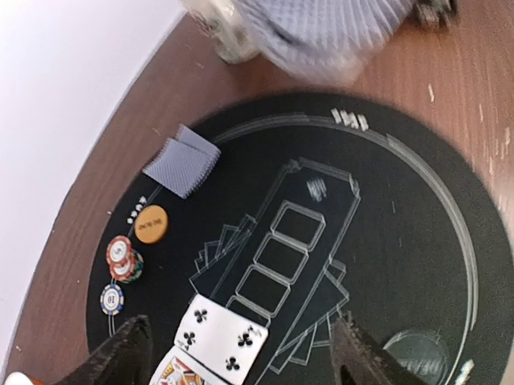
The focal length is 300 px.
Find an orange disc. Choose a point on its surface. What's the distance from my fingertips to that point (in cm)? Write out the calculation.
Where the fingertips would meet: at (240, 334), depth ≈ 9.3 cm
Orange disc: at (149, 224), depth ≈ 35.5 cm
Ahead = object depth - fingertip depth = 35.5 - 9.3 = 26.2 cm
Right of the fingertips ≈ -10.9 cm
Down from the fingertips ≈ 0.1 cm
Straight-line distance = √(ahead² + right² + down²) = √(26.2² + (-10.9)² + 0.1²) = 28.4 cm
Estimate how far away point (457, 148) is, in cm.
25.0
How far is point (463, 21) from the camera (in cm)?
31.3
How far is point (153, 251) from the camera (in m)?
0.339
